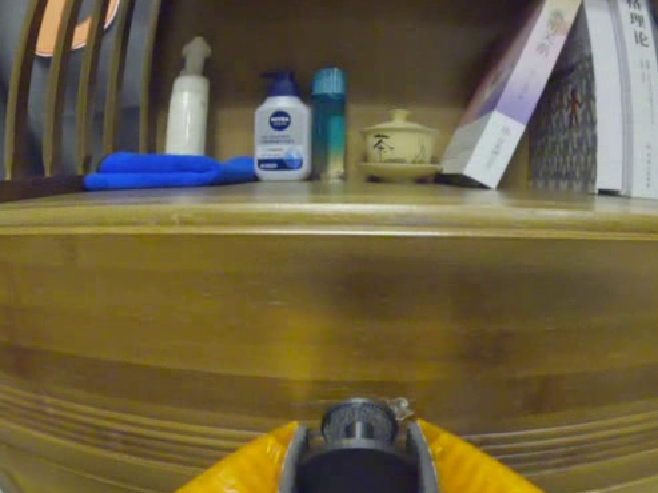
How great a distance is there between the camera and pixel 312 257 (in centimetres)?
13.7

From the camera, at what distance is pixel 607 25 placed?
0.272 metres

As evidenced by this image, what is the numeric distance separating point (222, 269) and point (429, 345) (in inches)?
2.97

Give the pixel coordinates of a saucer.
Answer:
[401, 175]

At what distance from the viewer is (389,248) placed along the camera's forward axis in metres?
0.134

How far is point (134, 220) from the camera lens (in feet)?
0.476

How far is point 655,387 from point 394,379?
0.382ft

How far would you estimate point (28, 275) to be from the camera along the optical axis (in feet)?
0.497

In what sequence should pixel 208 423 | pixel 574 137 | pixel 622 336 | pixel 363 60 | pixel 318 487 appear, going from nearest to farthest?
1. pixel 318 487
2. pixel 622 336
3. pixel 208 423
4. pixel 574 137
5. pixel 363 60

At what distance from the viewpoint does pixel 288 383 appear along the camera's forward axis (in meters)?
0.147

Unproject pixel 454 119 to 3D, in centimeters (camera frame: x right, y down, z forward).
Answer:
(14.2, -17.1, 46.3)

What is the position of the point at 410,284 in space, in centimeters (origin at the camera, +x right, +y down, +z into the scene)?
(2.6, 1.4, 13.5)

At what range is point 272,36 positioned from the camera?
458mm

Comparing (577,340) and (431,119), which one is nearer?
(577,340)

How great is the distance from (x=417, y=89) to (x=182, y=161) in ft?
0.917

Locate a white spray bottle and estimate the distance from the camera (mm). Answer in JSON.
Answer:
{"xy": [188, 99], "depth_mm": 434}

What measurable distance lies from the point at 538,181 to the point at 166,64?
47.8cm

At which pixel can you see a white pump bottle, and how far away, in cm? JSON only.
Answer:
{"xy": [282, 127], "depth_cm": 43.9}

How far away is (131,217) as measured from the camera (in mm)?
146

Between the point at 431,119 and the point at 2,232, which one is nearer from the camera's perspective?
the point at 2,232

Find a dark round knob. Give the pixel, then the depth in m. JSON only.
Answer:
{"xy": [357, 465], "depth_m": 0.102}

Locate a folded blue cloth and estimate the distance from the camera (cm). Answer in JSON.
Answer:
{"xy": [162, 169], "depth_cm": 35.8}
